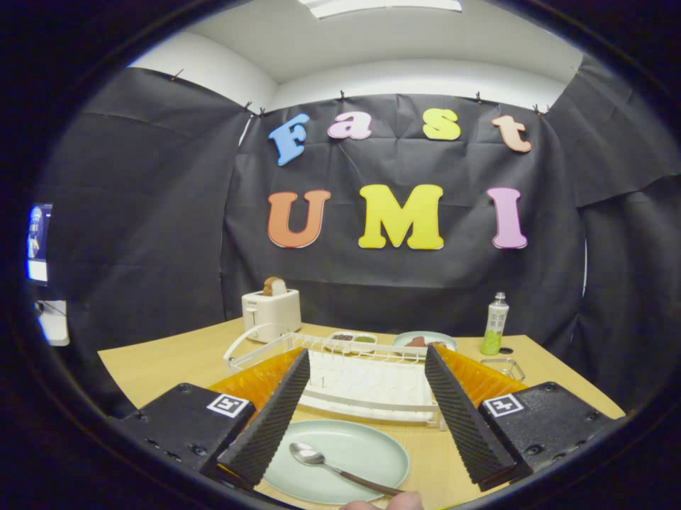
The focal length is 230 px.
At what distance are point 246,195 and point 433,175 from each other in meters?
0.908

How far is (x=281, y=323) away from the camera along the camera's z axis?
68.5cm

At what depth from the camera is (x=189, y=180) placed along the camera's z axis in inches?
33.62

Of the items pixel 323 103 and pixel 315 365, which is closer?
pixel 315 365

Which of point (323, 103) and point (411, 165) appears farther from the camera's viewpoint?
point (323, 103)

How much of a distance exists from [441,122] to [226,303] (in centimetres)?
151.4

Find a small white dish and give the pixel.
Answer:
[352, 338]

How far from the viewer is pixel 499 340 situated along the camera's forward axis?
50.2cm

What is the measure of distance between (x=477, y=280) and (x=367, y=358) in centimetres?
58.2

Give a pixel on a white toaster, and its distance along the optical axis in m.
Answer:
(271, 312), 0.636 m

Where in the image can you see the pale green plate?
(363,439)

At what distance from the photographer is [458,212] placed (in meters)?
0.833

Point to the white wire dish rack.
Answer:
(363, 382)

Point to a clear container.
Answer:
(504, 367)

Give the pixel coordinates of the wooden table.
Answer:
(172, 361)

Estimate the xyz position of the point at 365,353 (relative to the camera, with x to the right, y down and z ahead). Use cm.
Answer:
(6.1, 30.4, 55.8)

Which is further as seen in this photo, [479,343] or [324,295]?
[324,295]

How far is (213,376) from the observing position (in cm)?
37.1

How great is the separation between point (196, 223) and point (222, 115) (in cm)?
72.5

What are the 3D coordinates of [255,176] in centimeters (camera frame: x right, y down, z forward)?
(-46.1, -47.7, 108.8)

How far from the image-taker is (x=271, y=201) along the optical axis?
42.04 inches

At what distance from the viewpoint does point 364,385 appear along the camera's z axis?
1.279 ft

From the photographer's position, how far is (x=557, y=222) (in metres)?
0.670
